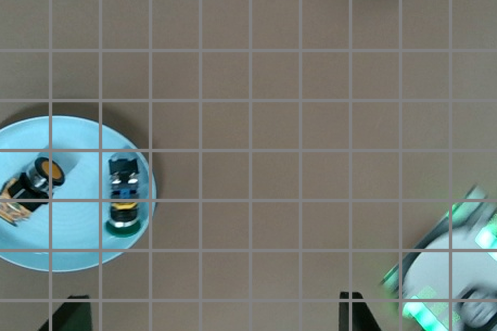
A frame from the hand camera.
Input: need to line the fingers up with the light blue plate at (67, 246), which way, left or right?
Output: left
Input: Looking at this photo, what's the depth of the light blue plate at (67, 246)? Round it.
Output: 47 centimeters
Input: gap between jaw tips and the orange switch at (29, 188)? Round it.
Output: 31 centimeters
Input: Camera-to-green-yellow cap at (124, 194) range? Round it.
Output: 42 centimeters
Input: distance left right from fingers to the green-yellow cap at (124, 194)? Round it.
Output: 11 centimeters to the left
